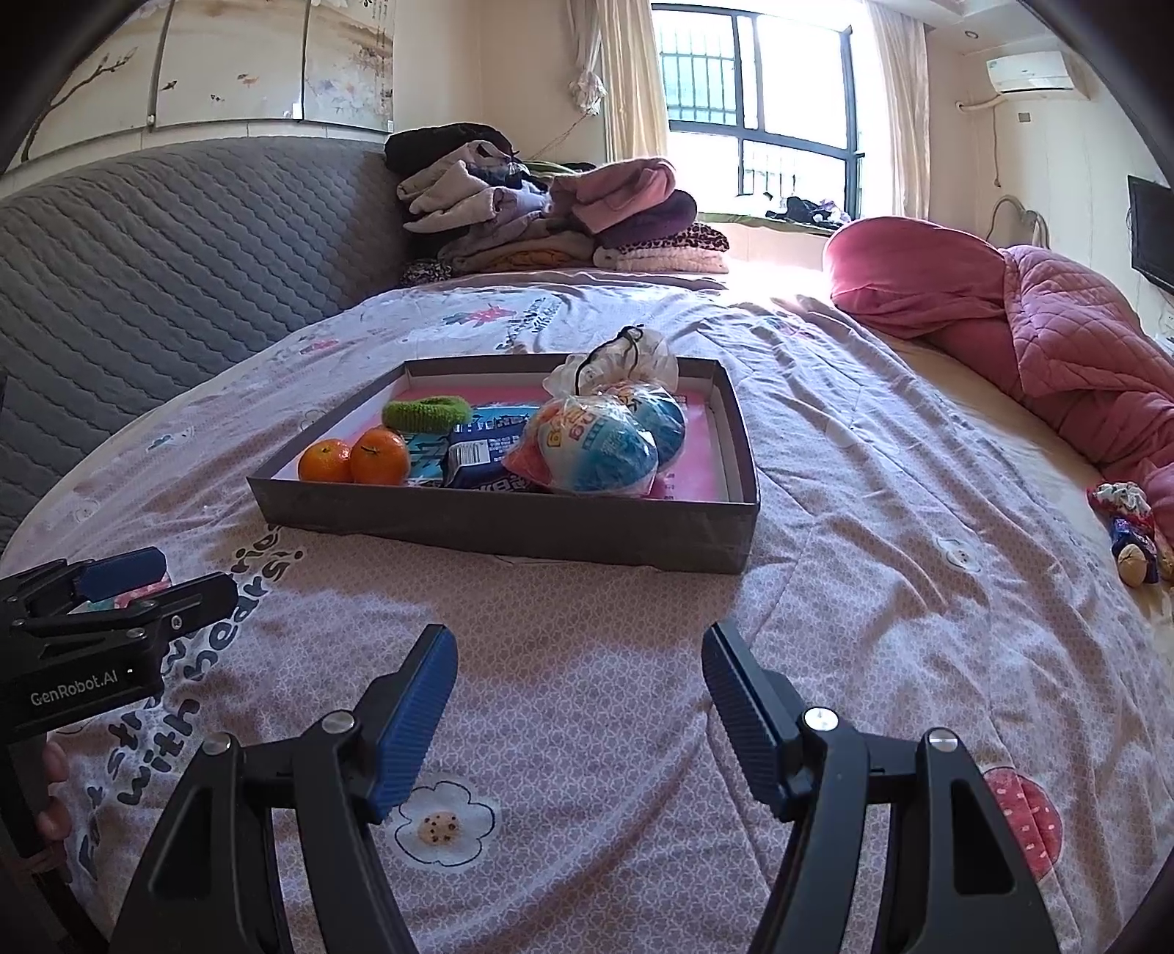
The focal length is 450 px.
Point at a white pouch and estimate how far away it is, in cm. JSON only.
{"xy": [624, 360], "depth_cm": 25.1}
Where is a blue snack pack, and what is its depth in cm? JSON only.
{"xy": [478, 458], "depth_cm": 24.3}
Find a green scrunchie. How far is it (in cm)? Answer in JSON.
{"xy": [425, 412], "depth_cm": 28.1}
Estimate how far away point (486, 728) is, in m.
0.139
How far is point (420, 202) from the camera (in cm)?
108.4
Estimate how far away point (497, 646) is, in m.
0.166
